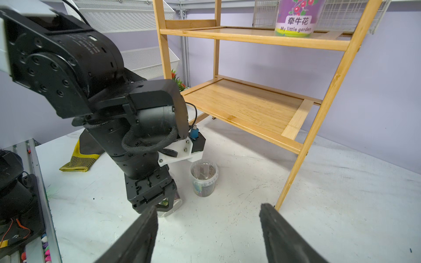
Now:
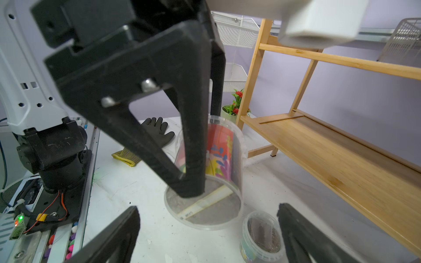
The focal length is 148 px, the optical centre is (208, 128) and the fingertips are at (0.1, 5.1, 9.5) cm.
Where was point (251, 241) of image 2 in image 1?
[195, 179]
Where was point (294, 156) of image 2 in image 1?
[208, 110]
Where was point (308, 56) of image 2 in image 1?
[190, 35]
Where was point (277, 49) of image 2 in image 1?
[172, 32]
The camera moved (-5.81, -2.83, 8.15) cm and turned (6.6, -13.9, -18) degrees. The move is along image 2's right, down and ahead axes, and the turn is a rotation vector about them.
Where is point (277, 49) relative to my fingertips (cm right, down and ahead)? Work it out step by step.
Same point in image 1: (172, 32)
Lens distortion: small, but non-square pixels can throw off triangulation
Depth by eye ≈ 24.2 cm
Right of the camera ≈ 11.5 cm
Down from the camera ≈ -12.1 cm
Offset = (right, down, depth) - fingertips = (11.5, -12.1, 24.2) - (0.1, 5.1, 9.5) = (11.4, -17.2, 14.7) cm
Between the fingers? no
